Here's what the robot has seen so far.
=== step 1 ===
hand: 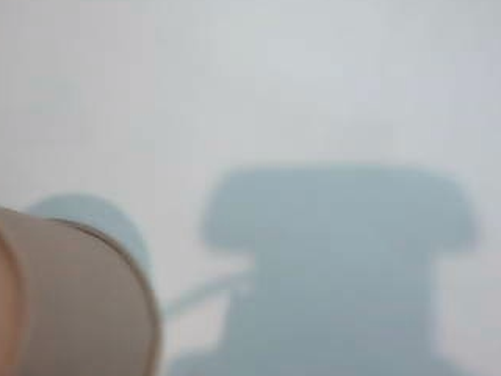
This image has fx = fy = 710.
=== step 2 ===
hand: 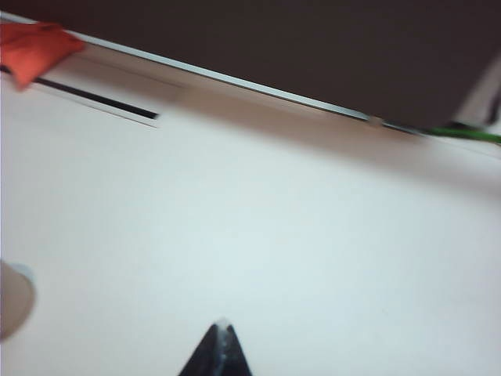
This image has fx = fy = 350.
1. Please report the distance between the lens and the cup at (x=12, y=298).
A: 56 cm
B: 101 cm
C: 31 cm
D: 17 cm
C
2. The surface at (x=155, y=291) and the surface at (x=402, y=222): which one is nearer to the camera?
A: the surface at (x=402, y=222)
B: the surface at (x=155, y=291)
B
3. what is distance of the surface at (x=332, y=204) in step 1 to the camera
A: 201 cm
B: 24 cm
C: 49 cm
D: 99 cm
B
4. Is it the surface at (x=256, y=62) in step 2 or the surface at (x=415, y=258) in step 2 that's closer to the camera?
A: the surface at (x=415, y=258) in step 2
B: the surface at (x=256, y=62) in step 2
A
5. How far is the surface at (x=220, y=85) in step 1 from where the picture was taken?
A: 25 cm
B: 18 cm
A
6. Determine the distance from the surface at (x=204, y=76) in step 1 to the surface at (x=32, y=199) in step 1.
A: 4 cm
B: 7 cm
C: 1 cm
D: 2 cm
B
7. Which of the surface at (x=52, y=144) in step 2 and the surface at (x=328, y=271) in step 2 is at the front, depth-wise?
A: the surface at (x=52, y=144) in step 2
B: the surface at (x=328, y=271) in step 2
B
